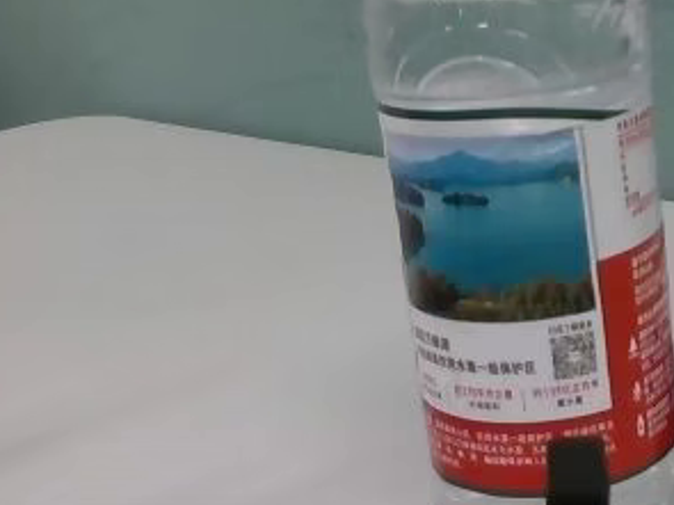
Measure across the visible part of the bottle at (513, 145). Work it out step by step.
Physical size ≈ 5.8 cm
Edges: (389, 157), (651, 133)
Size in pixels = √((651 - 389)² + (157 - 133)²) = 263 px
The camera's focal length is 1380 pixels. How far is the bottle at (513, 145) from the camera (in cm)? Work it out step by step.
Depth = focal length · physical size / size in pixels = 1380 · 5.8 / 263 = 30.4 cm
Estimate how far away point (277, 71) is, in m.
0.862
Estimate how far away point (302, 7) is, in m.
0.822
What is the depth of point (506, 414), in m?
0.310
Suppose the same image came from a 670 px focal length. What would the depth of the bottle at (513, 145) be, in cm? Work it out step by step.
Depth = focal length · physical size / size in pixels = 670 · 5.8 / 263 = 14.8 cm
